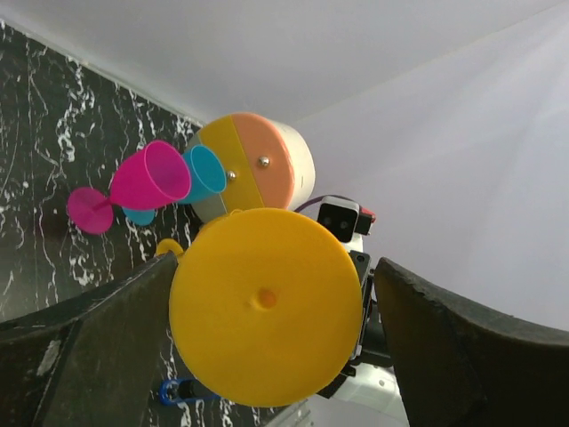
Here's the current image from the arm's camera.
Question: Tell me how far into the scene the spot at pixel x=166, y=140 sits, measured from the camera. Round it.
Answer: 76cm

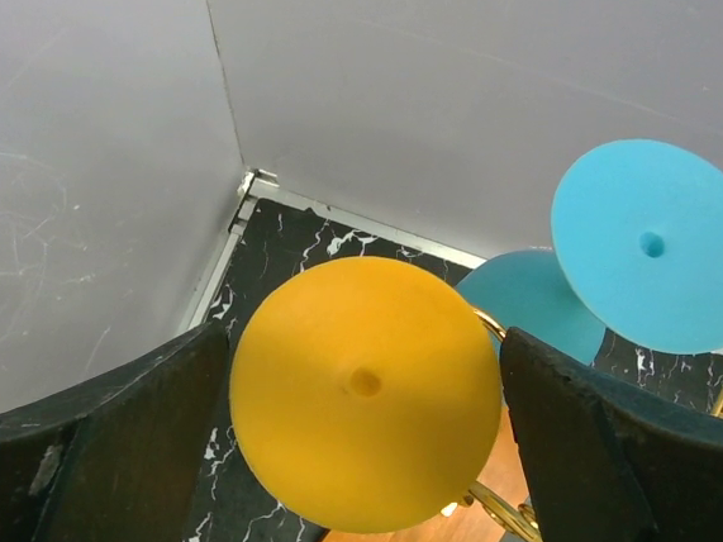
Question: Tell me how far into the scene the spot at pixel x=698, y=264 sits, measured from the camera. Round it.
Answer: 16cm

